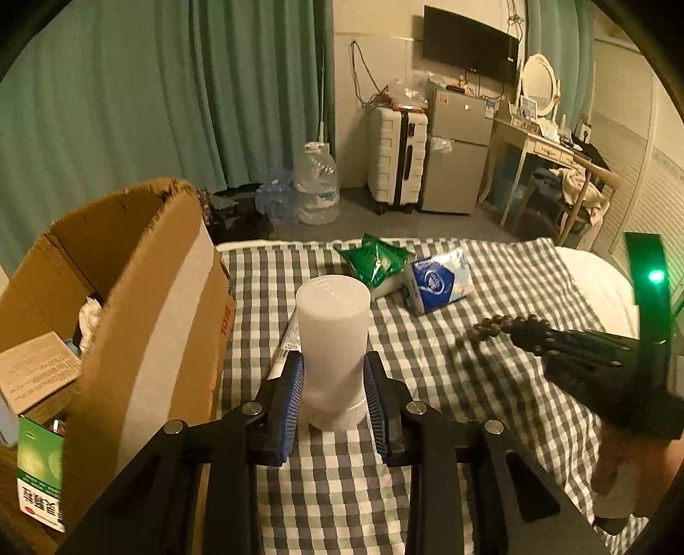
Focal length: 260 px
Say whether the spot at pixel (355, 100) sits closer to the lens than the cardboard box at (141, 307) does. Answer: Nope.
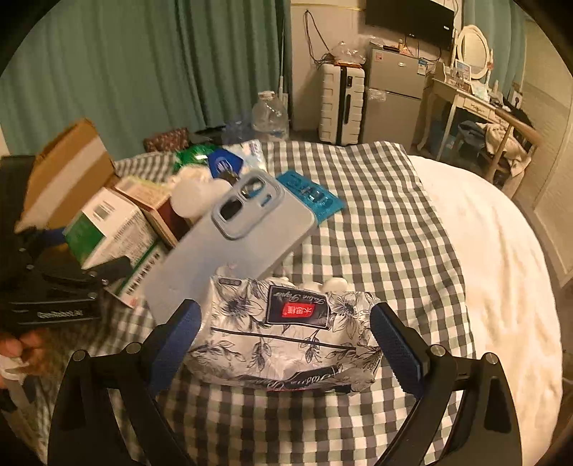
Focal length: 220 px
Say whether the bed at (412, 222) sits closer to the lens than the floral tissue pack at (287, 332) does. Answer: Nope.
